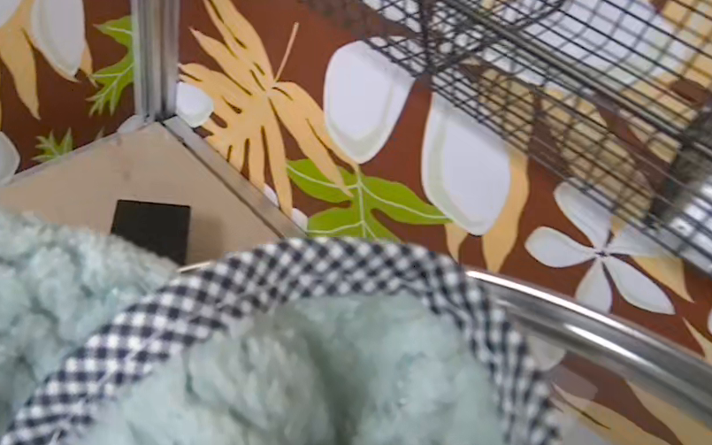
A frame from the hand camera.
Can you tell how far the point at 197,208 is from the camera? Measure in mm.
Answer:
About 605 mm.
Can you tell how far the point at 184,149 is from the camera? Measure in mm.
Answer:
About 663 mm.
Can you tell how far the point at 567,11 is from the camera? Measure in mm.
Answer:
About 401 mm.
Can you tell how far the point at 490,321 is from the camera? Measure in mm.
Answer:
About 89 mm.
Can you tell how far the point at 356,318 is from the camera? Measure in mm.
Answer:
About 91 mm.
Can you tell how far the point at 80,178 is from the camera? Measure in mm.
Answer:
About 592 mm.
